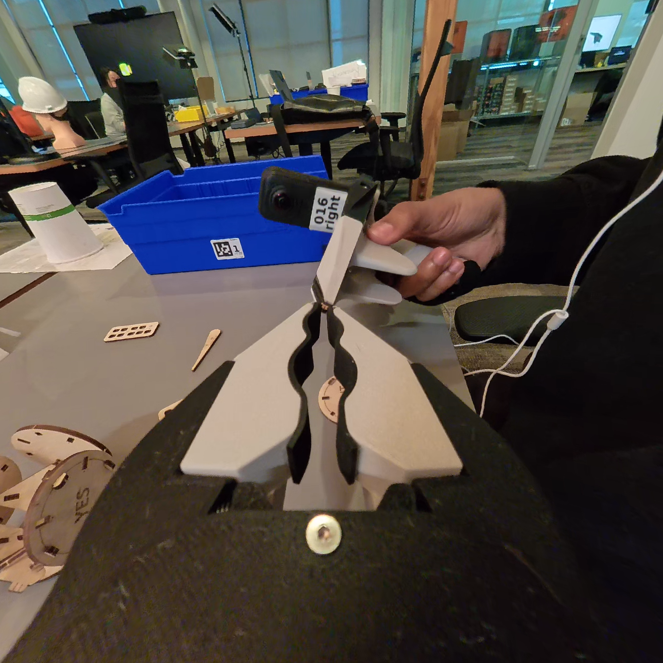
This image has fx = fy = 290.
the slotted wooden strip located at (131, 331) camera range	32.8 cm.
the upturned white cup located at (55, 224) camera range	47.1 cm.
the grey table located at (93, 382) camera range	27.3 cm.
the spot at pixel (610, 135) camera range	215.7 cm.
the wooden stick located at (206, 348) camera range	29.3 cm.
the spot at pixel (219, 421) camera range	7.4 cm.
